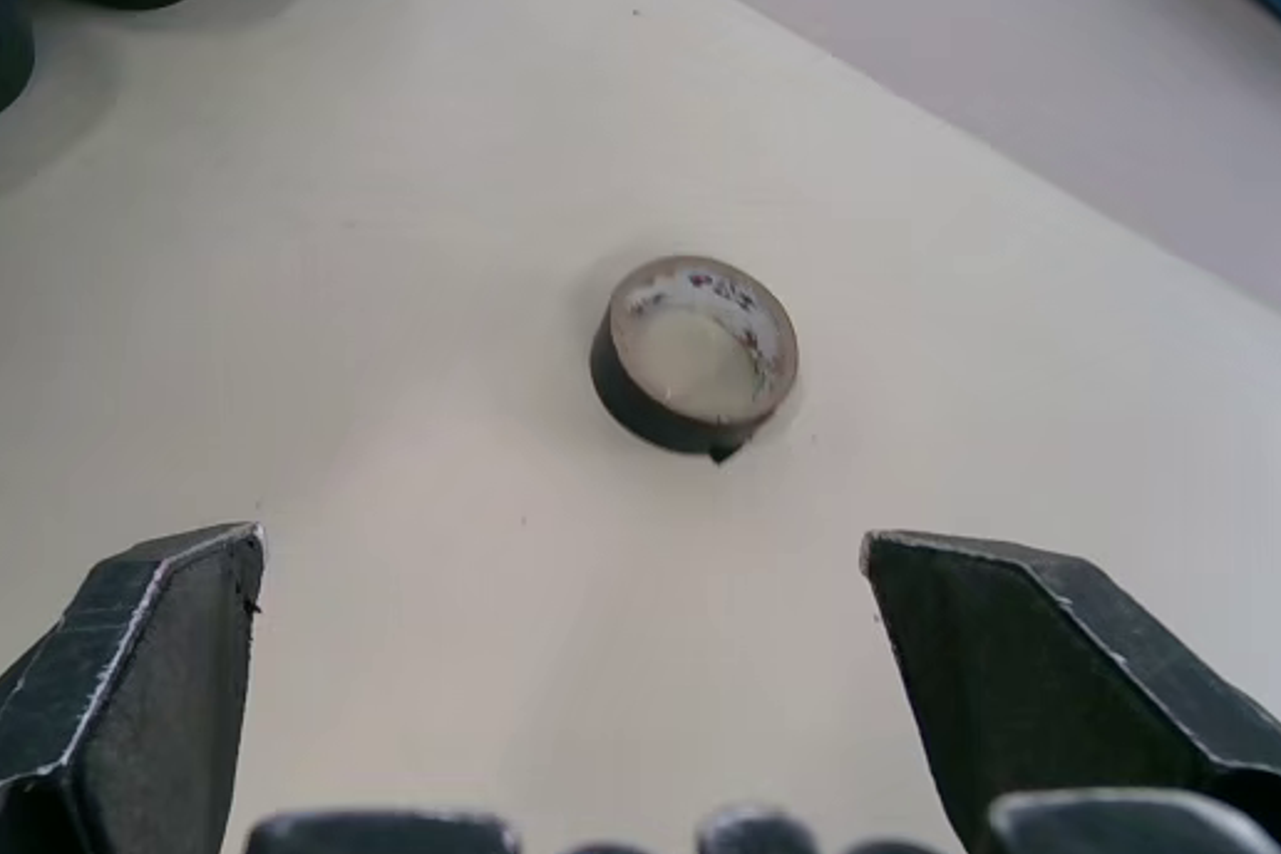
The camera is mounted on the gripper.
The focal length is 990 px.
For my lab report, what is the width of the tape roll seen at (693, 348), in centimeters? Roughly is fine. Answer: 5cm
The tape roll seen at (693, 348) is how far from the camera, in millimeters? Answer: 270mm
